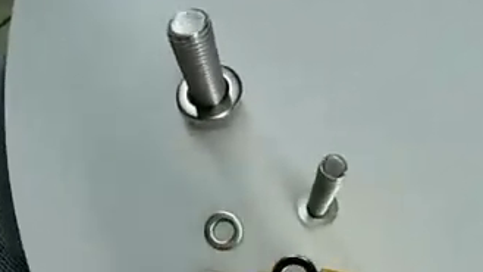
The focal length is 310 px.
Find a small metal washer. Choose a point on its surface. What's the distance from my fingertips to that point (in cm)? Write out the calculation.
Where the fingertips would meet: at (305, 264), depth ≈ 12.8 cm
Small metal washer: at (222, 218), depth ≈ 15.5 cm
Ahead = object depth − fingertip depth = 15.5 − 12.8 = 2.7 cm
Right of the fingertips ≈ -4.1 cm
Down from the fingertips ≈ -1.3 cm
Total distance = √(ahead² + right² + down²) = √(2.7² + (-4.1)² + (-1.3)²) = 5.1 cm
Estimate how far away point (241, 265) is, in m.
0.145
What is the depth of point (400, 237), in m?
0.151
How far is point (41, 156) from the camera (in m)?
0.169
